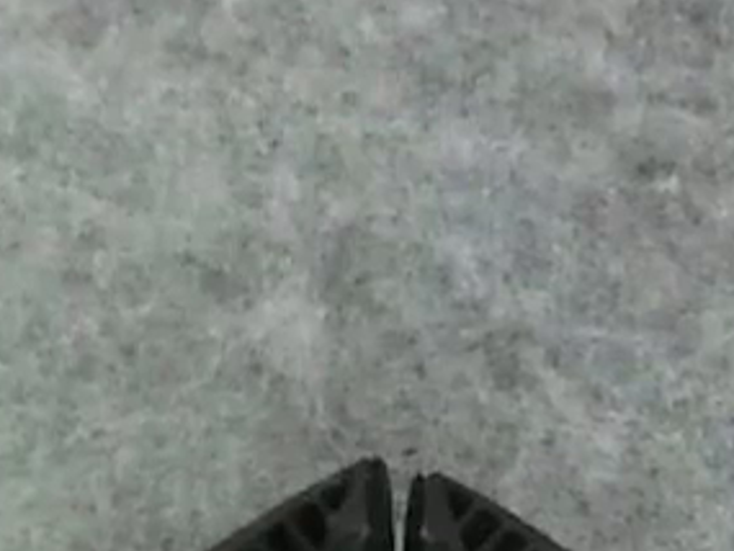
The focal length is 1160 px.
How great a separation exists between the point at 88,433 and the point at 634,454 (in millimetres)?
64

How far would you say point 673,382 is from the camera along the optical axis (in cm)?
14.0

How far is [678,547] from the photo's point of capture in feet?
0.458

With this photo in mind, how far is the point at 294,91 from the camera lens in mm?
134

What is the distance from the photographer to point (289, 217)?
133 mm

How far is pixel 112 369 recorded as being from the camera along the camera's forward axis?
129 mm

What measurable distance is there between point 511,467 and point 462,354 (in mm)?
15

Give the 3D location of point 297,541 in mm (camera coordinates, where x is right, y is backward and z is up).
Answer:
(-7, -114, -26)

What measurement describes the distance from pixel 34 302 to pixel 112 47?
0.029 metres

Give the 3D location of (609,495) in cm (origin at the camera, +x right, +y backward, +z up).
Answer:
(2.9, -13.8, -2.7)

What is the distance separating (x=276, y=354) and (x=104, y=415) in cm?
2.0

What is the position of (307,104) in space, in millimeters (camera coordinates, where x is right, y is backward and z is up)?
(-7, -134, 19)

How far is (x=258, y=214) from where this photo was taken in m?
0.133

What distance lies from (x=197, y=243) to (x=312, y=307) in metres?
0.015

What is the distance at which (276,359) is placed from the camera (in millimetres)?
132

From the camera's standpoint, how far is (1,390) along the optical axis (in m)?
0.128

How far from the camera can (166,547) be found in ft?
0.425
